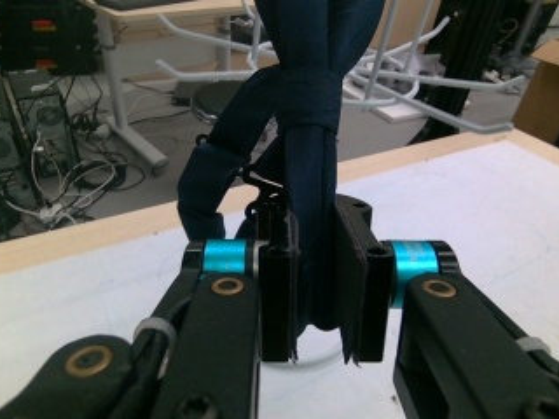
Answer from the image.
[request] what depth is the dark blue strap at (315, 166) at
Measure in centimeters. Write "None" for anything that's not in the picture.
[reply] The distance from the camera to the dark blue strap at (315, 166) is 8.9 cm.
